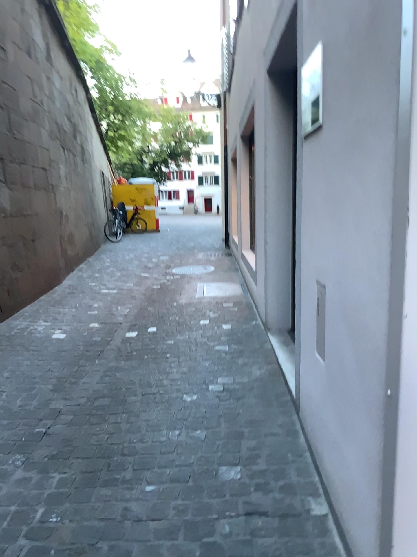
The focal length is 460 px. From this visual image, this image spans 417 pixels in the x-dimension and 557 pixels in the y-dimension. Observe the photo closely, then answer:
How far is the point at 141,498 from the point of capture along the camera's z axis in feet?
6.20

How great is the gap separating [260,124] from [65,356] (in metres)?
2.41

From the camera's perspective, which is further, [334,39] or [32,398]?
[32,398]

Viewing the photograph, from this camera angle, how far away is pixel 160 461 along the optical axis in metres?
2.14

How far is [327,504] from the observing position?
176 centimetres

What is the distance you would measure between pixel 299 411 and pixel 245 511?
67cm

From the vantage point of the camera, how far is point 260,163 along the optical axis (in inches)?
149

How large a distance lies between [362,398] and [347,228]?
1.67ft

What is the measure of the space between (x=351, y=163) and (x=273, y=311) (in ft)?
8.50

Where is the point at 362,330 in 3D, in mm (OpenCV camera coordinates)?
(443, 166, 1320)

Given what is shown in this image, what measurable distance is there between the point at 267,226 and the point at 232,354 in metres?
1.11

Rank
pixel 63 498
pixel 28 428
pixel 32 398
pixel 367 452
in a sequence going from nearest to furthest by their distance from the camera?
pixel 367 452
pixel 63 498
pixel 28 428
pixel 32 398

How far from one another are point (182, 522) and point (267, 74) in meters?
3.03

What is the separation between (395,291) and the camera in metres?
1.05

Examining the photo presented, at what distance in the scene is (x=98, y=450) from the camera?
2.27 m

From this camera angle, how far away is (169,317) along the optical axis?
14.8ft

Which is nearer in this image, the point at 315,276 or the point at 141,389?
the point at 315,276

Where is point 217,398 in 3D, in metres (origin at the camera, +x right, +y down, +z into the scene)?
(0.06, 0.75, 2.76)

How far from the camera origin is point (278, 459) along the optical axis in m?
2.11

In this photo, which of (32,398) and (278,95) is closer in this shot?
(32,398)

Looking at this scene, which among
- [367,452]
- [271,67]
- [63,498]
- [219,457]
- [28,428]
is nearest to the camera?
[367,452]

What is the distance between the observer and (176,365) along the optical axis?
3.31m

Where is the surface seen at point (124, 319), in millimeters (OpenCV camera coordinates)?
(-824, 466, 4547)
